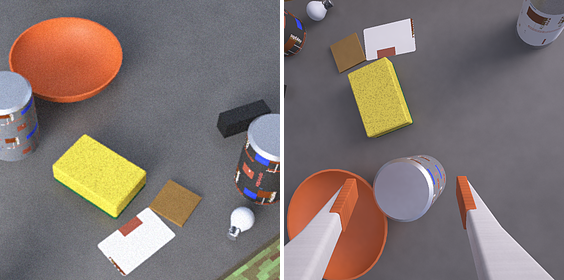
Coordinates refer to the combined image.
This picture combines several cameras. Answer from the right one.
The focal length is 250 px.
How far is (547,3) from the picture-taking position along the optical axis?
0.813 feet

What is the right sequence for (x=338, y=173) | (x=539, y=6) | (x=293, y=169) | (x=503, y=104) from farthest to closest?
1. (x=293, y=169)
2. (x=338, y=173)
3. (x=503, y=104)
4. (x=539, y=6)

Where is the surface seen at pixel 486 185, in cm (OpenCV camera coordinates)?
(9.3, 6.8, 37.1)

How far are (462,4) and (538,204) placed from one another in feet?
1.05

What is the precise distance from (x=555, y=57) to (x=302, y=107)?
1.372 feet

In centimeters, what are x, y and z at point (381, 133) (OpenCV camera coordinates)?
(-6.5, -1.0, 38.4)

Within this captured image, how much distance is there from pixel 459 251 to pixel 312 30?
448mm

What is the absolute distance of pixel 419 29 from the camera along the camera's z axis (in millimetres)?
398

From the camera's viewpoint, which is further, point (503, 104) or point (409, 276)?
point (409, 276)

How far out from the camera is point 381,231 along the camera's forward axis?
387 mm

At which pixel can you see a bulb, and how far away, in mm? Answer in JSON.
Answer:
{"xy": [318, 9], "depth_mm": 413}

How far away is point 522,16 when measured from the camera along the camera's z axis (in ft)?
1.01

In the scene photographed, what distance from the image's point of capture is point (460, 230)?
0.38m

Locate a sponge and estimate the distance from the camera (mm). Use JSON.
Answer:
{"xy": [380, 98], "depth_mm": 376}

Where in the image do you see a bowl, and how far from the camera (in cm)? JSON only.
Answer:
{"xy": [359, 229], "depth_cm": 41.2}

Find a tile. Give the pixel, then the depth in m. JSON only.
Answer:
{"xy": [348, 53], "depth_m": 0.422}

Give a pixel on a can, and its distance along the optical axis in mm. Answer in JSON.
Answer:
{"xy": [408, 186], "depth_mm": 284}

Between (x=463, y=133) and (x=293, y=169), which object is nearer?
(x=463, y=133)

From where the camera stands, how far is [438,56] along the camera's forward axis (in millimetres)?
391

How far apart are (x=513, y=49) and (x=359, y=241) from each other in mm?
386

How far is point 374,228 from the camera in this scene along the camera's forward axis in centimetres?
40.2

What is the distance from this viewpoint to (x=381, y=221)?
389 millimetres

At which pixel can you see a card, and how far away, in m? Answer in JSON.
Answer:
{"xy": [389, 39], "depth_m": 0.409}
